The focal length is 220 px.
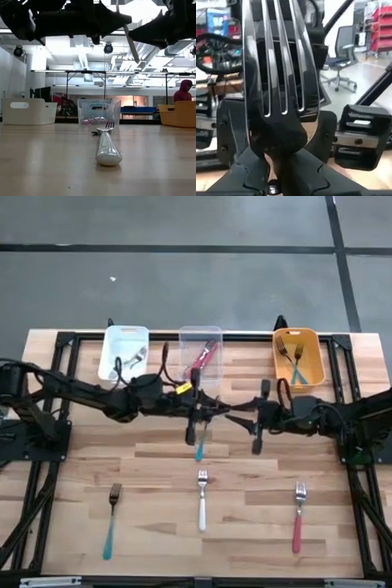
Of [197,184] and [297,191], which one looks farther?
[197,184]

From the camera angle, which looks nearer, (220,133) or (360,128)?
(220,133)

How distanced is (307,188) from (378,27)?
233.22 inches

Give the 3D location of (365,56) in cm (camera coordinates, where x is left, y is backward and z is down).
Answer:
(-162.5, -553.2, -96.4)

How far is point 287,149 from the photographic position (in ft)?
0.273

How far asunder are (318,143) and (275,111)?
0.334ft

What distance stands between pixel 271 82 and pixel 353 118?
12.8 cm

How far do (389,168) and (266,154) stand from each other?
1.641 ft

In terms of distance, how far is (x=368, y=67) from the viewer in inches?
215.75

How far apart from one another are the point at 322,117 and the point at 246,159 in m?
0.103

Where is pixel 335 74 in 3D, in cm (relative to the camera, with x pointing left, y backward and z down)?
(-82.2, -473.4, -47.2)

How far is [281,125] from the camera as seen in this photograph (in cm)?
8.0

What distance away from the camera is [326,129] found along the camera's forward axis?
174mm

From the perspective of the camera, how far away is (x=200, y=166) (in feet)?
1.600

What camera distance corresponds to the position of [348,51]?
470.2cm

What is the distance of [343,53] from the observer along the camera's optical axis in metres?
4.674

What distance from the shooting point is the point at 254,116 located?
0.079m

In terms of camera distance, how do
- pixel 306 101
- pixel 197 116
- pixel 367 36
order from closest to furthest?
pixel 306 101 → pixel 197 116 → pixel 367 36

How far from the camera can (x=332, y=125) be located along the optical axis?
176 millimetres

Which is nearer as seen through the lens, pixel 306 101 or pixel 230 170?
pixel 230 170

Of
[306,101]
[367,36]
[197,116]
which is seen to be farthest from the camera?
[367,36]

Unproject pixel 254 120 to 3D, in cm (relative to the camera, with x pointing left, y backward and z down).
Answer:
(1.5, -7.9, 0.8)
